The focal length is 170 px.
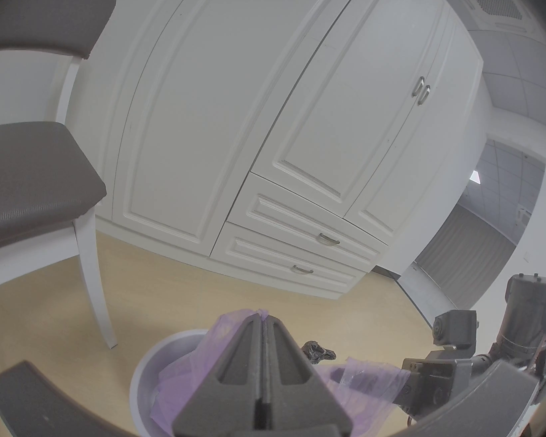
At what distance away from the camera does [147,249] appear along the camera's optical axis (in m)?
0.58

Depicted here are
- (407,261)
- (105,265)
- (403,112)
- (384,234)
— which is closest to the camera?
(105,265)

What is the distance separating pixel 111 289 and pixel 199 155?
1.633ft

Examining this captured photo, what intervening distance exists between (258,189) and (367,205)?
439 millimetres

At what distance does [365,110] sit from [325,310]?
913 mm

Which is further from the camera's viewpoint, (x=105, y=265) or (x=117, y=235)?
(x=117, y=235)

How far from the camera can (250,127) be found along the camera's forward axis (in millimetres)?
449

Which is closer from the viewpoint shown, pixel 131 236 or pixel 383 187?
pixel 131 236

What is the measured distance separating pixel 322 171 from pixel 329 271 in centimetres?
48.9

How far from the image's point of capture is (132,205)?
1.568 feet

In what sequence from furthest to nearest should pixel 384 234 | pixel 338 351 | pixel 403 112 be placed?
1. pixel 384 234
2. pixel 338 351
3. pixel 403 112

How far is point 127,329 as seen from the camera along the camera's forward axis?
31.8cm

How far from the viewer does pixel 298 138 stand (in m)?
0.49

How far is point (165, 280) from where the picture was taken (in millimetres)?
522

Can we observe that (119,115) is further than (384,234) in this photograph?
No

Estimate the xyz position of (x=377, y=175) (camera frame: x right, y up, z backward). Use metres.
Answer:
(0.394, 0.166, -0.593)

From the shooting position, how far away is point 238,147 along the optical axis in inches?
18.48

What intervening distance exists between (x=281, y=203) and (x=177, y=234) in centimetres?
38.3

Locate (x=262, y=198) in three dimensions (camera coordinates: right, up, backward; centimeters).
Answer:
(-3.4, 6.6, -55.5)

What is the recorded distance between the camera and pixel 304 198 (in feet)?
1.92

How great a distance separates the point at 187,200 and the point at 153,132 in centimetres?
23.1

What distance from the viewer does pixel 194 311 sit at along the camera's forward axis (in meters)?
0.49

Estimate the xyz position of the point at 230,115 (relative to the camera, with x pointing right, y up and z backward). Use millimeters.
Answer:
(-111, 281, -423)
